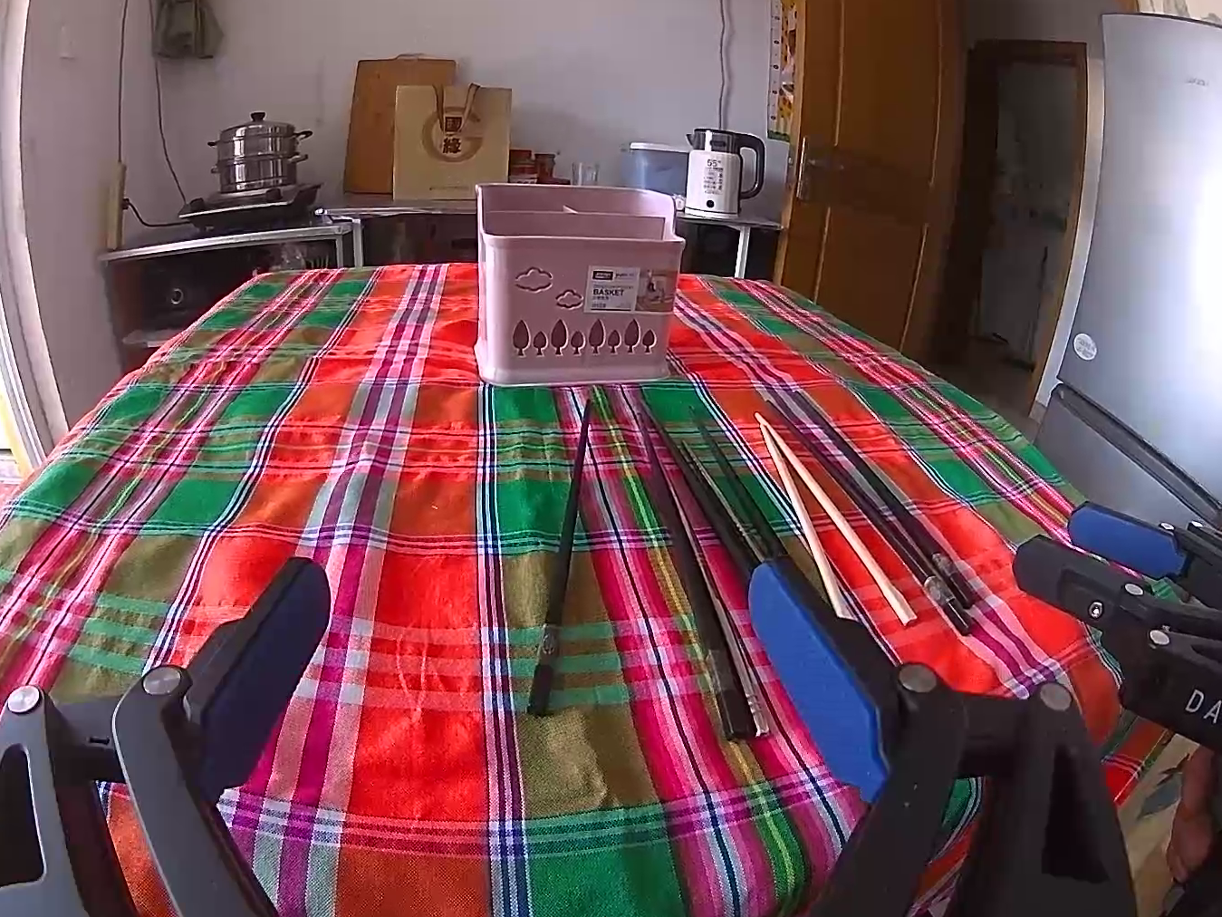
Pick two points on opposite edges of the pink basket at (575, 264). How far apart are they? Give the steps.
Real size ≈ 14.3 cm
Edges: (479, 284), (676, 286)
Size in pixels = sqrt((676 - 479)^2 + (286 - 284)^2) = 197 px
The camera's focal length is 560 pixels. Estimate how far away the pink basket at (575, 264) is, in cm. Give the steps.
Distance from the camera = focal length * real size / size in pixels = 560 * 14.3 / 197 = 40.6 cm
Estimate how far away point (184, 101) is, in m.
1.33
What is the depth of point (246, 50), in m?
1.32
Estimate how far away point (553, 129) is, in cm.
159.6
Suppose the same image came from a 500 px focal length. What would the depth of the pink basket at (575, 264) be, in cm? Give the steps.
Distance from the camera = focal length * real size / size in pixels = 500 * 14.3 / 197 = 36.3 cm
